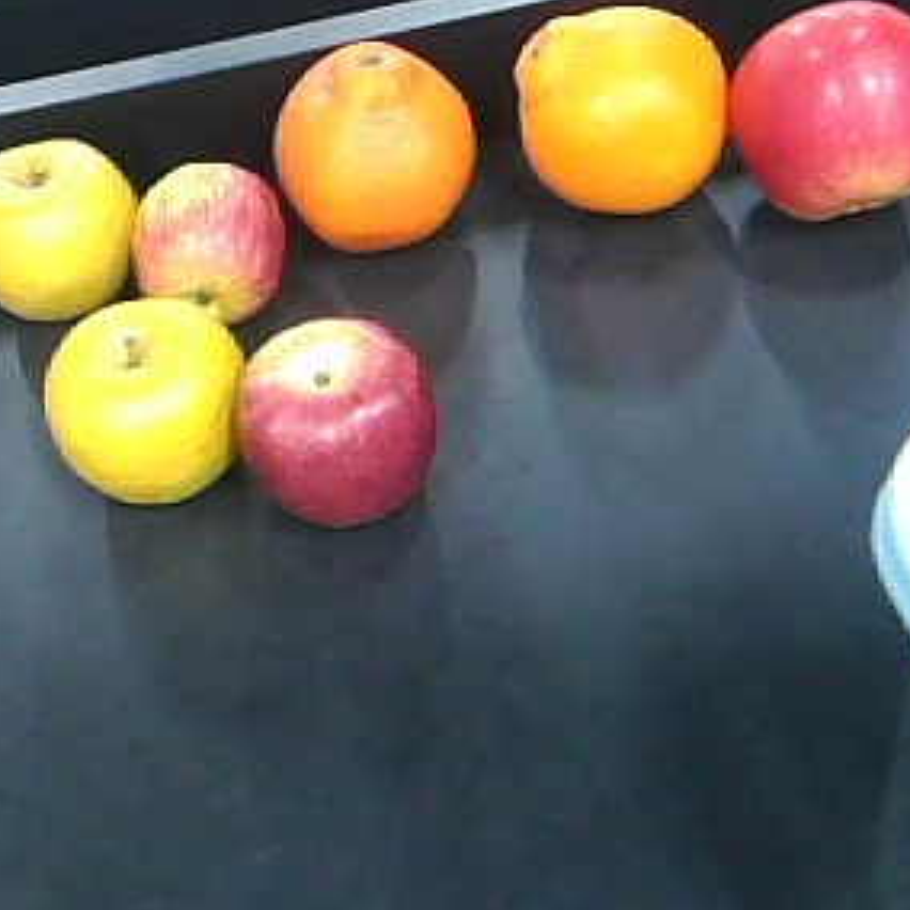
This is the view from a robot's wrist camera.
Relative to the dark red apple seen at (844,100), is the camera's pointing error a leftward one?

Yes

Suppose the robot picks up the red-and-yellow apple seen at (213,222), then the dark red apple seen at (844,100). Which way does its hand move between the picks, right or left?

Right

